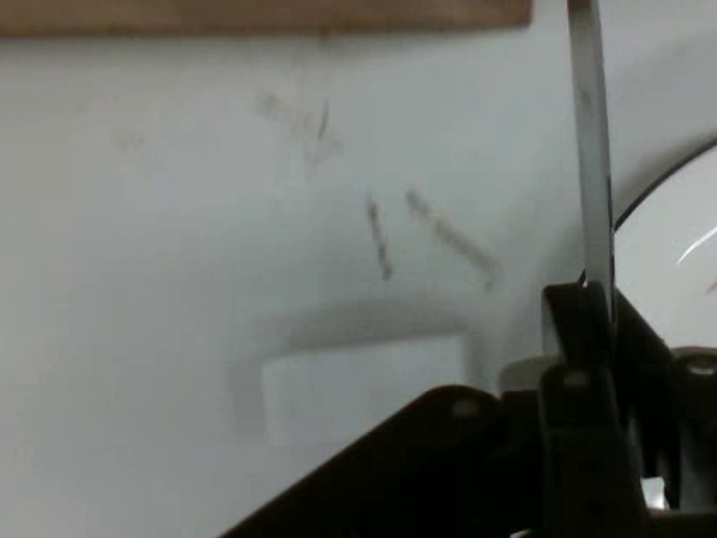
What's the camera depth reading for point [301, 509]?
4.7 in
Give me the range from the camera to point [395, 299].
13.8 in
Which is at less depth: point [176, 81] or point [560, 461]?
point [560, 461]
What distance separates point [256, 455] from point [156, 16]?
6.0 in
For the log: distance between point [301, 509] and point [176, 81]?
10.9 in
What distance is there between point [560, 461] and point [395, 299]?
9.2 in
